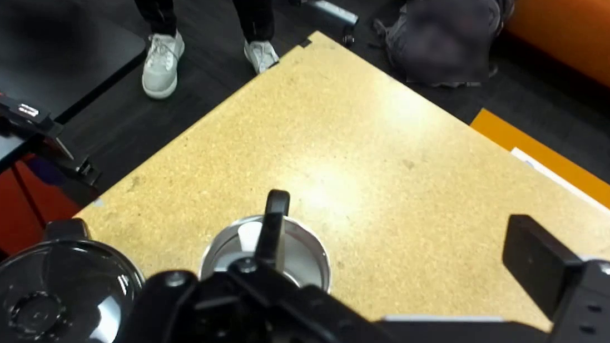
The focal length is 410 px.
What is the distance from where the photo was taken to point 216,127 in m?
0.457

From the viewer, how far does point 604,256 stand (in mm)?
424

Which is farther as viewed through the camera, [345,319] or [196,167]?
[196,167]

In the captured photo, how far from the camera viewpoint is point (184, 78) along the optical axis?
4.863ft

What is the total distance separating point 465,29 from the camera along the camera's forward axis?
4.418 feet

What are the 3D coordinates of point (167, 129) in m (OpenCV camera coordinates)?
(-0.451, -0.138, 1.360)

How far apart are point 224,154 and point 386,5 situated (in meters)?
1.588

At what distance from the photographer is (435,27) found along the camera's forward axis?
4.543 feet

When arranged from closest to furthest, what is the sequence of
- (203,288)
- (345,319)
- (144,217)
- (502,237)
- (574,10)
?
1. (345,319)
2. (203,288)
3. (144,217)
4. (502,237)
5. (574,10)

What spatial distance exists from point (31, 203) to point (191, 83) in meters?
0.895

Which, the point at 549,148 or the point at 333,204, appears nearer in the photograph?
the point at 333,204

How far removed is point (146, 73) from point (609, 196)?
162.4cm

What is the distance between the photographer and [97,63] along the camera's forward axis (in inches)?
19.36

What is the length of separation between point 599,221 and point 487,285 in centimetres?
17.7

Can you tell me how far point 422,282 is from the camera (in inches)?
15.00

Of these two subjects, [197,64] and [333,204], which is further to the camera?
[197,64]

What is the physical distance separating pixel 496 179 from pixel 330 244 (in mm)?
218

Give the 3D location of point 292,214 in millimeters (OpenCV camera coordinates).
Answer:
(-12, 44, 410)

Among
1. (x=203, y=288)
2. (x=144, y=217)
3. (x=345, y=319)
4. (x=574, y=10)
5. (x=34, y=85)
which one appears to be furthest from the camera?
(x=574, y=10)

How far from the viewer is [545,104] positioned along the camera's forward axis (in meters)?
1.559

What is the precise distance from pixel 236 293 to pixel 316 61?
0.460 meters

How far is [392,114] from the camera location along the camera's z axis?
50.1 cm

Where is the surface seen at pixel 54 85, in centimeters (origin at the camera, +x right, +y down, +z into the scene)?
(-27.8, -9.6, 46.6)
